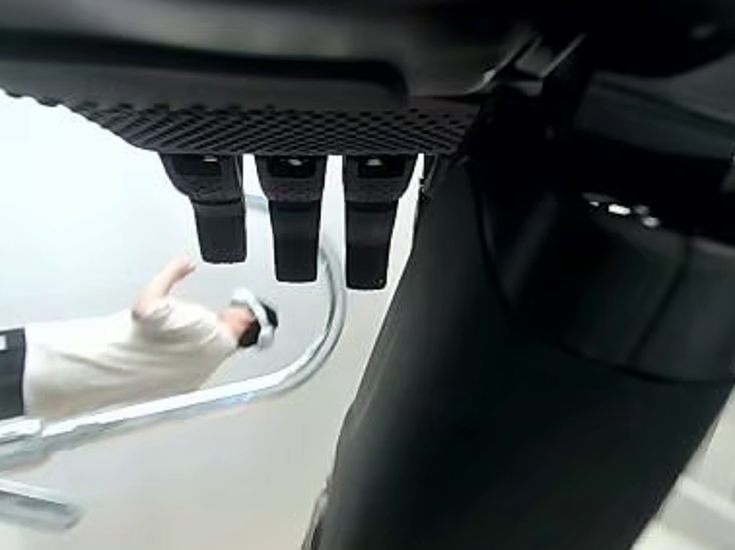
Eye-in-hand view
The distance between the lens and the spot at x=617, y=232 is 58 mm.
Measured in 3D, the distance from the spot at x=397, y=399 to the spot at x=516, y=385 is 17 mm.
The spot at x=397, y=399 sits 77 mm from the camera.
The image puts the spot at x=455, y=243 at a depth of 69 mm.
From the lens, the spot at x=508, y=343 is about 64 mm away.
